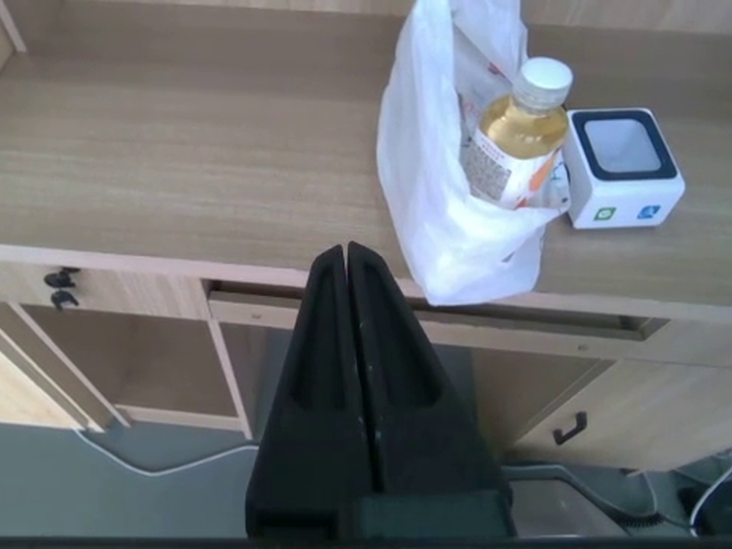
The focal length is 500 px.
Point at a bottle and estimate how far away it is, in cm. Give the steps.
Position in the image: (517, 139)
Endpoints: (484, 112), (557, 148)
Span in the image = sqrt((557 - 484)^2 + (148 - 112)^2) = 81 px
Real span ≈ 6.5 cm
Depth = focal length * real span / span in the image = 500 * 6.5 / 81 = 40.1 cm
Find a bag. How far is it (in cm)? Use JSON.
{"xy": [470, 241], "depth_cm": 38.7}
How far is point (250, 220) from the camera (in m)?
0.52
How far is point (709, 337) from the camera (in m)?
0.54
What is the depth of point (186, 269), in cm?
49.4
